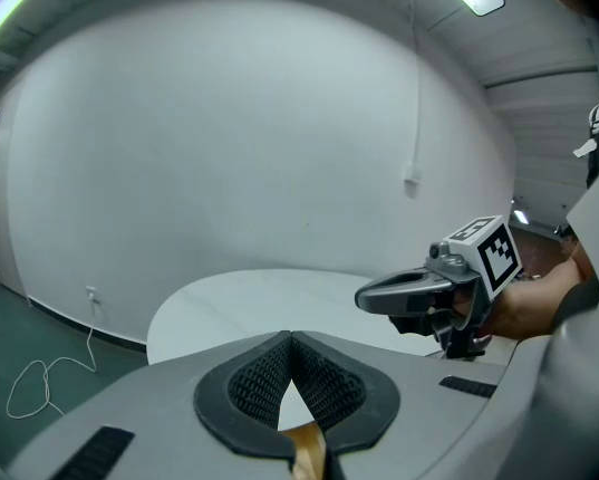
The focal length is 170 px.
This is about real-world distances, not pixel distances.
**Give an estimate of the distance between pixel 231,341 and pixel 203,339. Reply in plain English.**
6.3 centimeters

**Give an estimate of the distance between pixel 204,104 and pixel 146,163. Reply in plain English.**
36.4 centimeters

**Give an estimate of the distance between pixel 384,143 and pixel 414,112. Reply in plain English.**
32.1 centimeters

**How far off is pixel 384,143 from whoever took this picture? Reply in plain English.**
It's 74.6 centimeters away.

